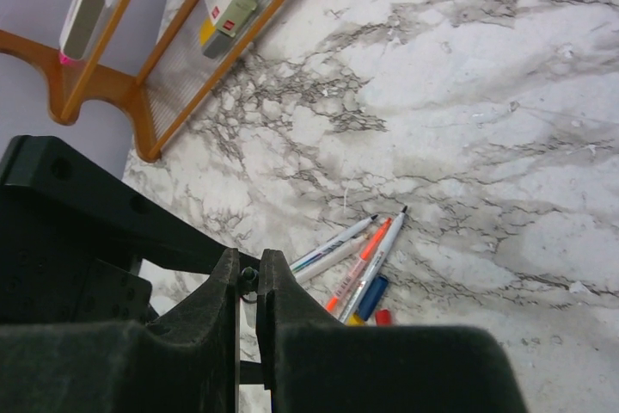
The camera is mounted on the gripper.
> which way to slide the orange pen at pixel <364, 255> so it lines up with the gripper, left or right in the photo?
left
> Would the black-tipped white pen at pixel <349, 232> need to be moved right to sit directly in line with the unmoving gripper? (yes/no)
No.
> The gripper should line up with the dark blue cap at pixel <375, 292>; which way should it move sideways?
right
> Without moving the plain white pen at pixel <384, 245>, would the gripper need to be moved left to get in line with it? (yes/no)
No.
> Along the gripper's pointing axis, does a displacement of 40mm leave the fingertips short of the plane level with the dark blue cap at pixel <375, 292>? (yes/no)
Yes.
